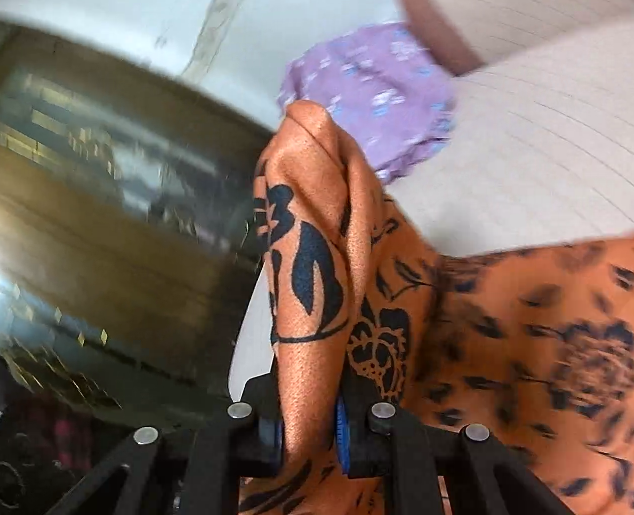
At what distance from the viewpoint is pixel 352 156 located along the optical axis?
110 millimetres

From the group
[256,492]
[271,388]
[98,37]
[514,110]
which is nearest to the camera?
[256,492]

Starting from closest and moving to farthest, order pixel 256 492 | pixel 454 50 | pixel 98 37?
pixel 256 492 < pixel 454 50 < pixel 98 37

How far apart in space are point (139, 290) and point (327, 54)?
3.103 feet

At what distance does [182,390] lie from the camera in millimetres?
1016

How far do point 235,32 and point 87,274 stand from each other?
0.984 metres

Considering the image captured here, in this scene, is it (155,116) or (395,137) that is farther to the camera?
(155,116)

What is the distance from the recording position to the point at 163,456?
59mm

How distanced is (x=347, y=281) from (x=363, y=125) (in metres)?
0.526

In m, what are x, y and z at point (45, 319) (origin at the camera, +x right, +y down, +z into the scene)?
(-0.967, 0.218, 0.766)

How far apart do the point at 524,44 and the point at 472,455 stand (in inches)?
23.17

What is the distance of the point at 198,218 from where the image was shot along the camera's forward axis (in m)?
1.079

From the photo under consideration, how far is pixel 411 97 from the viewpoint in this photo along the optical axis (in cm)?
48.5

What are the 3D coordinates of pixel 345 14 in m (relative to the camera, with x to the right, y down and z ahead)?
(0.089, -0.693, 0.677)

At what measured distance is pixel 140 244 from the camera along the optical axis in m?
0.951

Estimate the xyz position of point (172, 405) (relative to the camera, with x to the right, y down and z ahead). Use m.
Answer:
(-0.552, 0.571, 0.995)

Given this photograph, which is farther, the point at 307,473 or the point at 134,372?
the point at 134,372

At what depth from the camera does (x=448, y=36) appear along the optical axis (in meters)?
0.419

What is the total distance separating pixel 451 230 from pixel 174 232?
0.956 m

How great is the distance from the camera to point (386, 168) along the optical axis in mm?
503

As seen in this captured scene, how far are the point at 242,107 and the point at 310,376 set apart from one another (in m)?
1.281

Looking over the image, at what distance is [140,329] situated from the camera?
0.948 m

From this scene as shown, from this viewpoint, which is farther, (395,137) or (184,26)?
(184,26)
